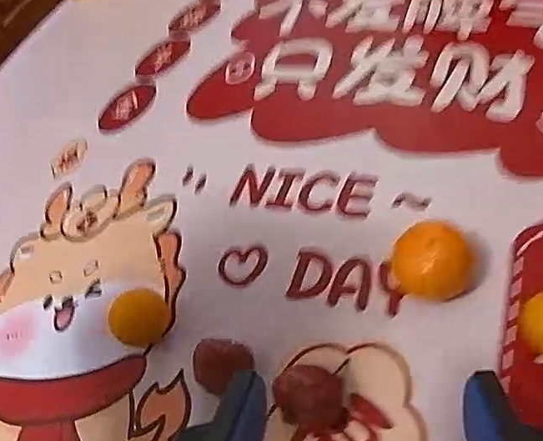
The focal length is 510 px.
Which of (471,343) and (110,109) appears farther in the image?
(110,109)

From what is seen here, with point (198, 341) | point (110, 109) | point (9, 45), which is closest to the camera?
point (198, 341)

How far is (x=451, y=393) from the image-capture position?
0.711ft

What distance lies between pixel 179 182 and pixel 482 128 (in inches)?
8.14

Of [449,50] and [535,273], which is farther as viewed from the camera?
[449,50]

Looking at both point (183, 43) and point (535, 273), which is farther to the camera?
point (183, 43)

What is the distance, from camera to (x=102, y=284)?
1.054 feet

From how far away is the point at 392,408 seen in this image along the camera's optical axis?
0.222 meters

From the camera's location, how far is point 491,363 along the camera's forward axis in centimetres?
21.9

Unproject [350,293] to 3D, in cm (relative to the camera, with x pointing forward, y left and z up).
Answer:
(26.4, -4.1, -3.9)

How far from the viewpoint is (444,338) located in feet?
0.768

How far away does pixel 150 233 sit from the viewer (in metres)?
0.333

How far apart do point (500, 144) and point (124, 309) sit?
244 millimetres

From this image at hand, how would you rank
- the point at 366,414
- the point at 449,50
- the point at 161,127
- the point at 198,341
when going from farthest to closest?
the point at 161,127 → the point at 449,50 → the point at 198,341 → the point at 366,414

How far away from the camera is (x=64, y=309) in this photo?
0.319 meters

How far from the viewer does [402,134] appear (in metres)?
0.319

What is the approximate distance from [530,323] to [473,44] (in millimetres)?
239

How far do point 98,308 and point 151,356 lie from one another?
0.057 meters

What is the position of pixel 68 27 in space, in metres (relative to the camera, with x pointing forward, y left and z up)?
(0.599, 0.273, 0.251)

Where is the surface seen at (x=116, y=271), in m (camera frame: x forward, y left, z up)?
(0.324, 0.103, -0.032)

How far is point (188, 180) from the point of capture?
0.351 m

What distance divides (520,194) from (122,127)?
0.314 m

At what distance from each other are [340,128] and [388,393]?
0.181 metres
